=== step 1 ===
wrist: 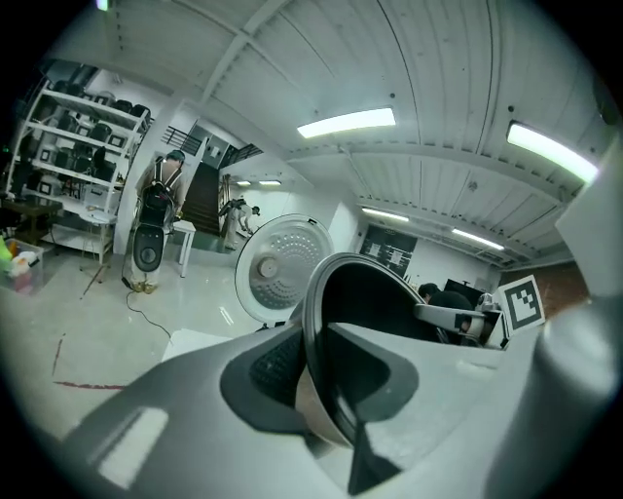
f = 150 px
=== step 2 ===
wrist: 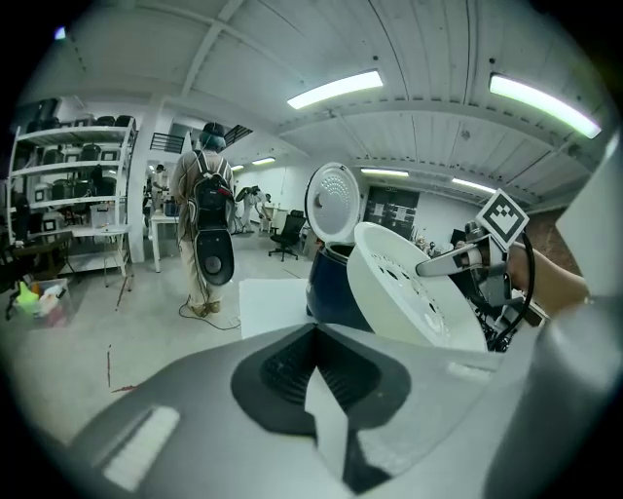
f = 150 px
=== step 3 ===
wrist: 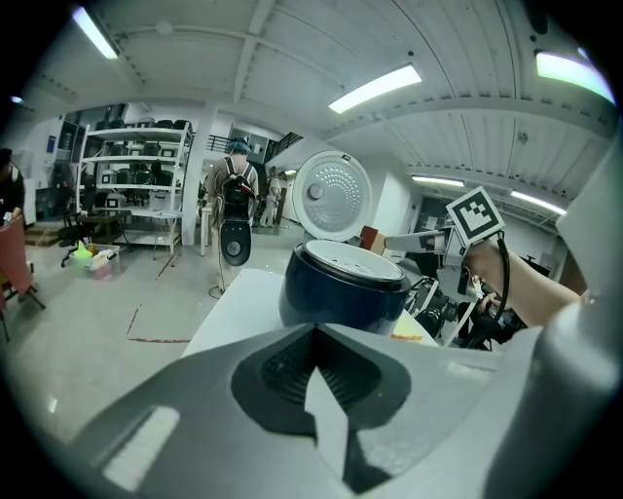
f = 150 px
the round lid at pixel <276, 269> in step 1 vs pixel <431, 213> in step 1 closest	the round lid at pixel <276, 269> in step 1
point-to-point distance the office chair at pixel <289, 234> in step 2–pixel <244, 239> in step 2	1.3 metres
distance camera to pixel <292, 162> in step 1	3.1 metres
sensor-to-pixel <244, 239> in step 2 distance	3.7 metres
